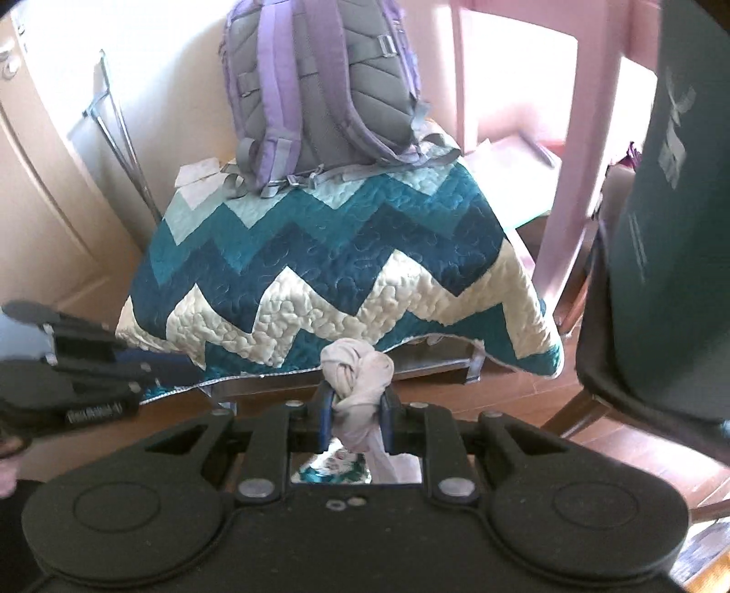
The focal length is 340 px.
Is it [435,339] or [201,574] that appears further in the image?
[435,339]

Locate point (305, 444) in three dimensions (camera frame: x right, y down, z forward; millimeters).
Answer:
(-16, 38, 92)

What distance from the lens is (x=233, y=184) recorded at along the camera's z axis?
0.598m

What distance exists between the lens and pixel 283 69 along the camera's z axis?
45.6 centimetres

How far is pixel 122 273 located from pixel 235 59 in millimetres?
710

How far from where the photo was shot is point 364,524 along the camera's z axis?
4.9cm

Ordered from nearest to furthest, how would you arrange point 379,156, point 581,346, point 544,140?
point 581,346 → point 379,156 → point 544,140

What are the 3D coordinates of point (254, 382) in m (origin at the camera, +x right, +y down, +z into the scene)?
(-0.214, 0.143, 0.661)

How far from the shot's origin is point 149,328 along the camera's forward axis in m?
0.441

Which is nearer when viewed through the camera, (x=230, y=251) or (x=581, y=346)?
(x=581, y=346)

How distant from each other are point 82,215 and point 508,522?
3.390 feet

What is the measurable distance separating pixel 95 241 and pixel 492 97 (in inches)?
44.01

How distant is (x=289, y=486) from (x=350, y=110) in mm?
546

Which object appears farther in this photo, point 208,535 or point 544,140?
point 544,140

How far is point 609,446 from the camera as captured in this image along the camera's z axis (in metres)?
0.546

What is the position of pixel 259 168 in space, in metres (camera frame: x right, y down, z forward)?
(-0.175, -0.251, 0.538)

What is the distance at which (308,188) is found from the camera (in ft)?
1.830

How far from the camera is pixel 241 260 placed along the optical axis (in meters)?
0.476

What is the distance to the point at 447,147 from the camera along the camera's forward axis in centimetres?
50.7

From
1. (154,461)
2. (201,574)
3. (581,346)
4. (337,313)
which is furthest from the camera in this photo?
(337,313)

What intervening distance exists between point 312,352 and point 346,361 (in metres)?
0.384

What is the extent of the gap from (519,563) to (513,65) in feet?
2.925

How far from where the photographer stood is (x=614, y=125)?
0.245m
